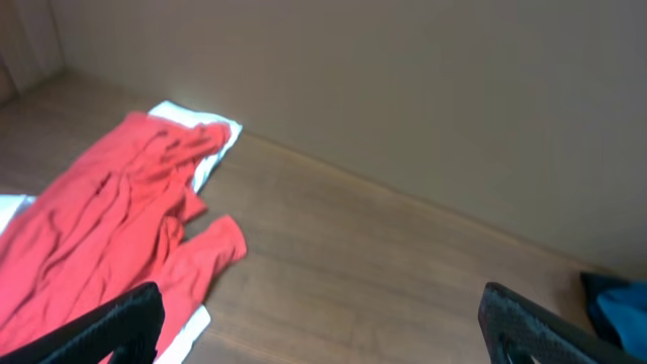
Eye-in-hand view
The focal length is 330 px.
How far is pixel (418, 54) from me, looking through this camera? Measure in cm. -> 47.1
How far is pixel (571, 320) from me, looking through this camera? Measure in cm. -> 59.3
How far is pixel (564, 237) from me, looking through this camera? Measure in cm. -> 67.5
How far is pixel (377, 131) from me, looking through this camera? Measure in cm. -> 58.6
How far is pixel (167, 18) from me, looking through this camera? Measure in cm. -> 51.5
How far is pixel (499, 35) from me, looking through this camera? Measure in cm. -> 43.1
